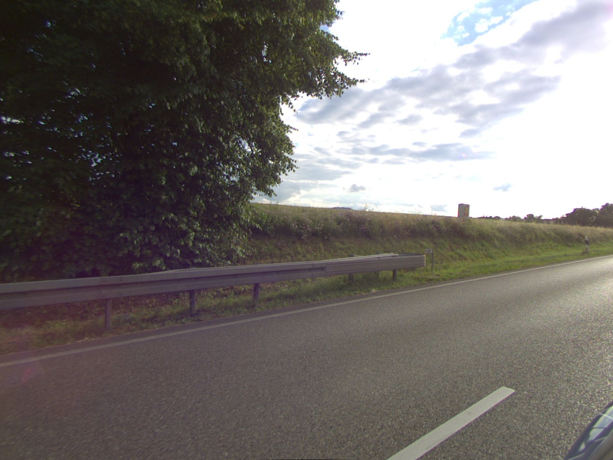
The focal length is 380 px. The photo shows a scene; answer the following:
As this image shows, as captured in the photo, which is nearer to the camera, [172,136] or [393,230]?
[172,136]

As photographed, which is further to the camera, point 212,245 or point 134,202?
point 212,245

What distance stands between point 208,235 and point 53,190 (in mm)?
3275

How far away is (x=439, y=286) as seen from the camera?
362 inches

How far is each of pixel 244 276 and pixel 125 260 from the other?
322 cm

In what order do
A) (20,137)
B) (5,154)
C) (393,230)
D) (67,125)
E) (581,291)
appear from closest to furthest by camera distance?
(67,125) → (5,154) → (20,137) → (581,291) → (393,230)

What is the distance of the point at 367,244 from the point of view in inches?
589

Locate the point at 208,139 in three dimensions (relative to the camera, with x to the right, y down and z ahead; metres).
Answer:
(-2.31, -2.05, 8.97)

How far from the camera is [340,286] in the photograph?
30.1 feet

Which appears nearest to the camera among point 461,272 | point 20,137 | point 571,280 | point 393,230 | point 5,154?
point 5,154

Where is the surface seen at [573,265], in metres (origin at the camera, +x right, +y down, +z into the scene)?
(9.91, 1.28, 14.16)

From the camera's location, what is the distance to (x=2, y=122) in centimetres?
708

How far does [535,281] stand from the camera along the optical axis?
10104mm

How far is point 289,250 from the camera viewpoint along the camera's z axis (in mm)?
12339

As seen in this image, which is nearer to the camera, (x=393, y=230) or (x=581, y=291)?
(x=581, y=291)

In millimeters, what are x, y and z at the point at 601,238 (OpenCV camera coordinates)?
(26957, 715, 34818)

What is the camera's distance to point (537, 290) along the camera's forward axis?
28.9 feet

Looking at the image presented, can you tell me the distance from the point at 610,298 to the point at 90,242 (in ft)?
35.3

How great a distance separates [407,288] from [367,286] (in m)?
0.94

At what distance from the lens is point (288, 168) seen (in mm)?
10579

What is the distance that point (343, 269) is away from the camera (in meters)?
8.56

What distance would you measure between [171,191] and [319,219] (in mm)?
7466

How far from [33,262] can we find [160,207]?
2419 millimetres
